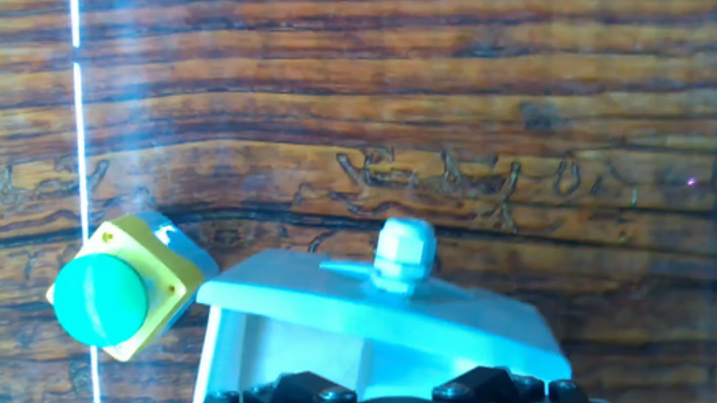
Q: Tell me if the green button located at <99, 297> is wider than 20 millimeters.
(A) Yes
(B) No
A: (A) Yes
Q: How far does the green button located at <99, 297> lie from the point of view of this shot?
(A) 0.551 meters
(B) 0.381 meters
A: (B) 0.381 meters
